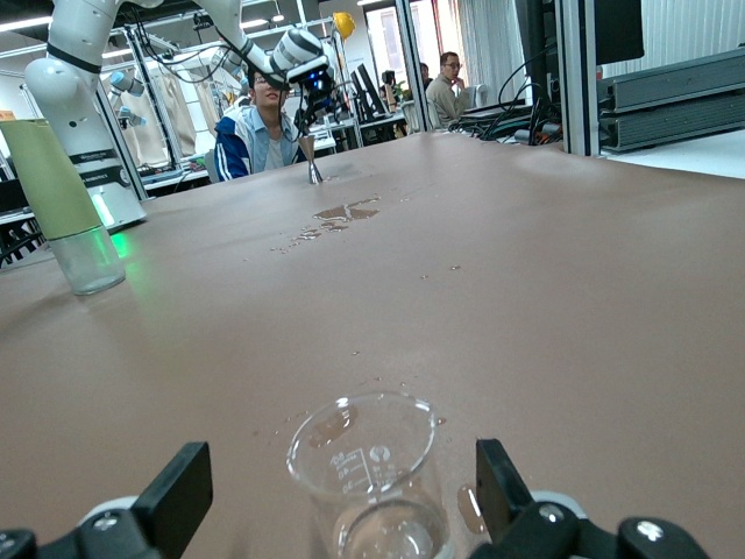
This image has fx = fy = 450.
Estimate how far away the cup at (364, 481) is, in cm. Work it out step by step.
Physical size ≈ 6.0 cm
Edges: (305, 489), (435, 472)
Apparent size = √((435 − 305)² + (489 − 472)²) = 131 px
Distance from the camera = focal length × physical size ÷ apparent size = 450 × 6.0 ÷ 131 = 20.6 cm
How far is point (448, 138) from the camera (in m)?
1.468
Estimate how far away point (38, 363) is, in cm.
43.0
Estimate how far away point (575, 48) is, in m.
0.654
